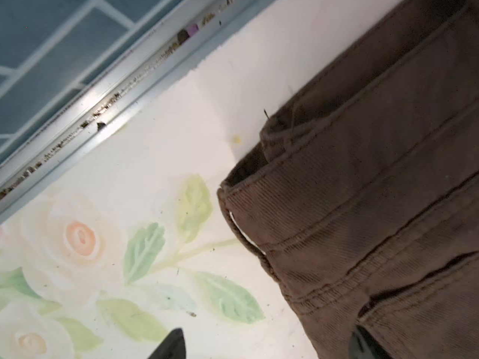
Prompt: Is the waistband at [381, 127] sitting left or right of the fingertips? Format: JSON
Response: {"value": "right"}

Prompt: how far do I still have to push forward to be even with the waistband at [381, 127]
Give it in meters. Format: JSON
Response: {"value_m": 0.07}

